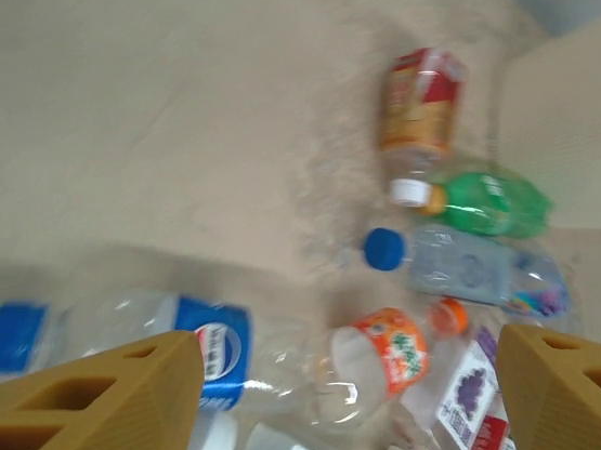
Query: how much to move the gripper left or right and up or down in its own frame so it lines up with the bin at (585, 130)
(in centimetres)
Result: Right 23.0 centimetres; down 5.1 centimetres.
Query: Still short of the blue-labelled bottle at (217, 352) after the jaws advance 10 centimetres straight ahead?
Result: No.
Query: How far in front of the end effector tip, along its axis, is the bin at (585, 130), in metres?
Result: 0.320 metres.
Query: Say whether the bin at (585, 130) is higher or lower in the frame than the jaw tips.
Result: Higher.
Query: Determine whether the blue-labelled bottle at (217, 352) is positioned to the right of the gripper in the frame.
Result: No.
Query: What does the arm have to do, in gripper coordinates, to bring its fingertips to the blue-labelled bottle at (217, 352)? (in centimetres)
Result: Left 6.5 centimetres; down 9.5 centimetres; forward 8.7 centimetres.
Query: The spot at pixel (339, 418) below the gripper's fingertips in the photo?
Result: Yes.
